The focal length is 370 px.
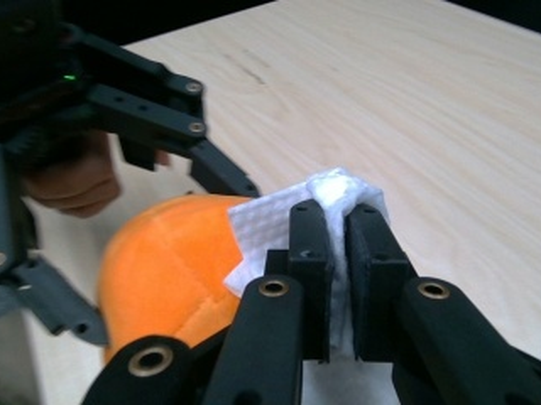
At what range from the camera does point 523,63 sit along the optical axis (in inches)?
15.51

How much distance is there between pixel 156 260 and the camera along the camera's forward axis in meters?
0.104

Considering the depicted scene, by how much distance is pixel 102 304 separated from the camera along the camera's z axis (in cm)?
12.0

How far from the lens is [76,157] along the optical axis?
0.183 metres

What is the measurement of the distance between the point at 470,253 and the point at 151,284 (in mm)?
215

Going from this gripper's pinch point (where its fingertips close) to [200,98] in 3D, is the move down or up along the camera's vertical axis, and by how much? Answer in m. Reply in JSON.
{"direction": "up", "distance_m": 0.054}

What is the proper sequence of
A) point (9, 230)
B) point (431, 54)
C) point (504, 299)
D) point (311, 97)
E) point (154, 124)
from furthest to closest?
point (431, 54)
point (311, 97)
point (504, 299)
point (154, 124)
point (9, 230)

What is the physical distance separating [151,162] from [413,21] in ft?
1.485

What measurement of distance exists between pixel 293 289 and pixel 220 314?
39 mm

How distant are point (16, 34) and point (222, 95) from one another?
0.272 metres

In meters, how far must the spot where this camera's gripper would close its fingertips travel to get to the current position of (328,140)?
0.230

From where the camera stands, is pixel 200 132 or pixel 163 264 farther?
pixel 200 132

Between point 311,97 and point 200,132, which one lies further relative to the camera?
point 311,97

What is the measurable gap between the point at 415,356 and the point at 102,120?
151mm

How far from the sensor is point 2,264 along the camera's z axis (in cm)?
12.2

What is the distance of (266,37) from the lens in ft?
1.599

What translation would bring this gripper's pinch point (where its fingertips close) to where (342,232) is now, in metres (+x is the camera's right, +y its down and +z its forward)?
(0.002, 0.001, -0.020)

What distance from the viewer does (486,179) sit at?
28.0cm

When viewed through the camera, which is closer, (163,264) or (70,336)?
(163,264)

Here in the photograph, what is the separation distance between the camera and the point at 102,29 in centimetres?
56.7

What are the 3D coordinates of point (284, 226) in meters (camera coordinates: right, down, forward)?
(0.004, 0.007, 0.105)

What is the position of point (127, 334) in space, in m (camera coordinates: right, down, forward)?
(-0.039, 0.036, 0.102)

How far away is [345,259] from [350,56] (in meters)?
0.400

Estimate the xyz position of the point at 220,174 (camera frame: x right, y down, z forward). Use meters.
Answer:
(-0.020, -0.012, 0.154)

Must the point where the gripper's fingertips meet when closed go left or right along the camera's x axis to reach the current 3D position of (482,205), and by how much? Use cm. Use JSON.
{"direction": "right", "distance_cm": 14.2}

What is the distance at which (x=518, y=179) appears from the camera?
0.277 m

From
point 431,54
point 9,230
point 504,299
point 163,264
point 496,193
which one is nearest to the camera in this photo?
point 163,264
